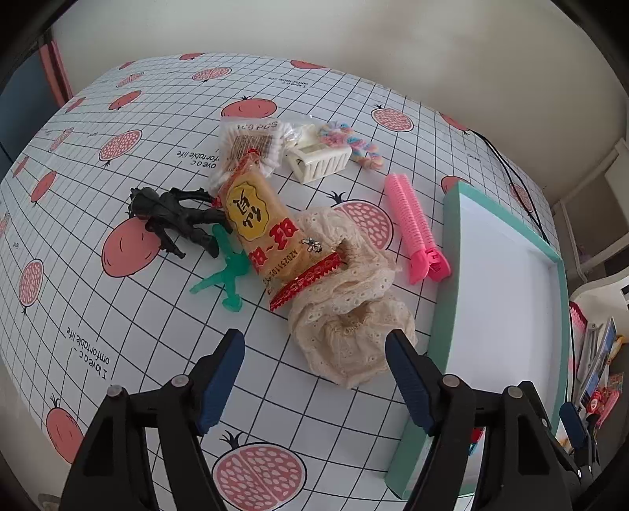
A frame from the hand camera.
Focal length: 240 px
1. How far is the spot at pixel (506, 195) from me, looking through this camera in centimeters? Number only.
27
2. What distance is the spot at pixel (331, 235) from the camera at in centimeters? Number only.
16
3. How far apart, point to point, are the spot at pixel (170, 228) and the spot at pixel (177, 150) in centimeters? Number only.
12
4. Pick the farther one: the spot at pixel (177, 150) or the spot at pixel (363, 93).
spot at pixel (363, 93)
